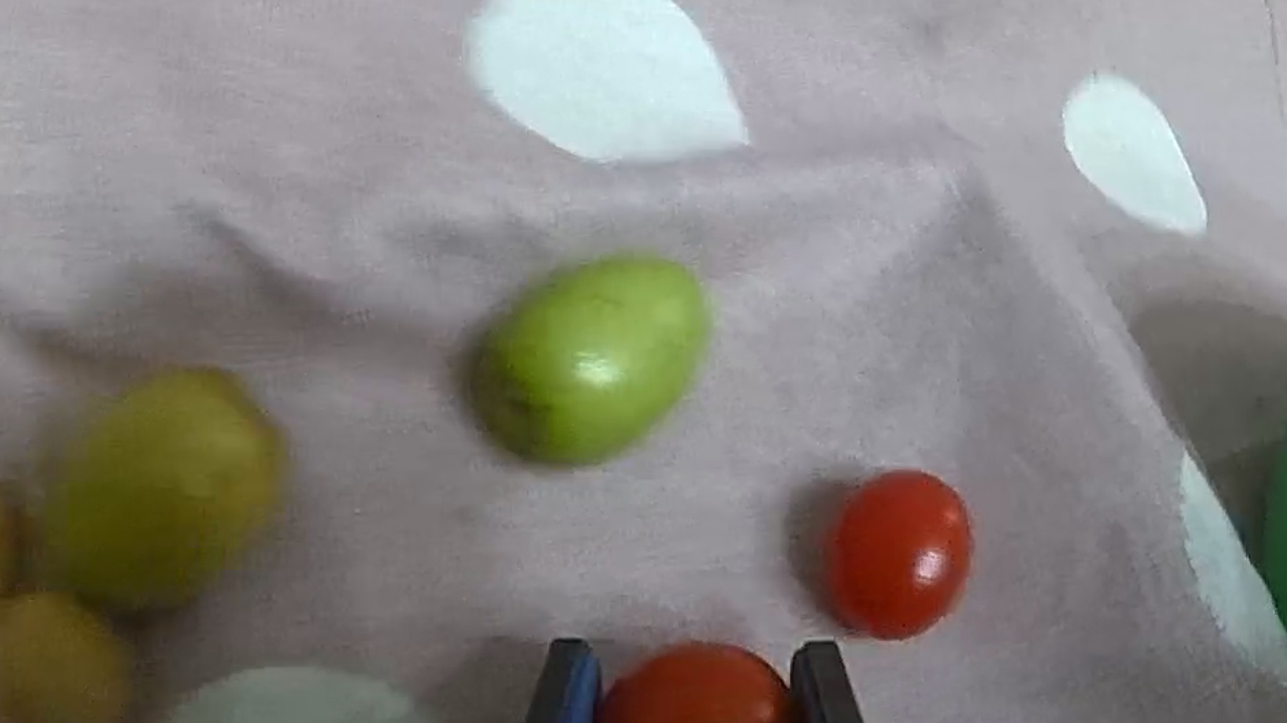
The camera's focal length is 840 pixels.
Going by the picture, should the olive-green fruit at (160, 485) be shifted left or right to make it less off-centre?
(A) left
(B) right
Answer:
B
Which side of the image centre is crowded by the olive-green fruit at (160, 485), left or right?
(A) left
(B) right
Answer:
A
